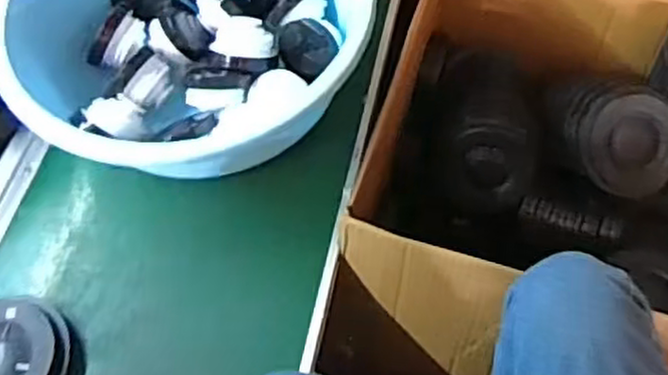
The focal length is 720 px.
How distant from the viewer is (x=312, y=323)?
0.71 meters

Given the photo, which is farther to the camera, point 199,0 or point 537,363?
point 199,0

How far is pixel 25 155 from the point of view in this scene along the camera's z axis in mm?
807

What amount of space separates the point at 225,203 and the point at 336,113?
0.15 meters

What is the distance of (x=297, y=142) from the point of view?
2.548ft

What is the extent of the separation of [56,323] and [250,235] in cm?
18.6

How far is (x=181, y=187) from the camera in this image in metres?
0.78

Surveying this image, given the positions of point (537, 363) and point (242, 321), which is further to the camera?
point (242, 321)

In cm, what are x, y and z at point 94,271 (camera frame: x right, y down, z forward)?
(-22.8, 7.7, 75.0)

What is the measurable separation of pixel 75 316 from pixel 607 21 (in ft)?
2.32

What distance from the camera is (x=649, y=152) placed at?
794mm

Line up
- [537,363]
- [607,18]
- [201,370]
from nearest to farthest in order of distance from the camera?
[537,363] → [201,370] → [607,18]

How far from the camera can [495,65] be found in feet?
3.17

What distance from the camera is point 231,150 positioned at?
705 millimetres

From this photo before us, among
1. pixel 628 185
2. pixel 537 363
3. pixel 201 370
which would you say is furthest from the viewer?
pixel 628 185

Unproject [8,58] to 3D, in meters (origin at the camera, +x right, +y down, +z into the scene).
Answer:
(-0.306, -0.126, 0.717)

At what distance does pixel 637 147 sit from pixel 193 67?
509mm

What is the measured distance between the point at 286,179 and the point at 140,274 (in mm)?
167

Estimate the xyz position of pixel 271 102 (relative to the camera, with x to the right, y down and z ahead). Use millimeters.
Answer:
(-65, -95, 788)

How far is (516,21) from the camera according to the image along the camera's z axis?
37.42 inches

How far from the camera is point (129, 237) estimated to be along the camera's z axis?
2.509ft

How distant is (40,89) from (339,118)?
296 millimetres
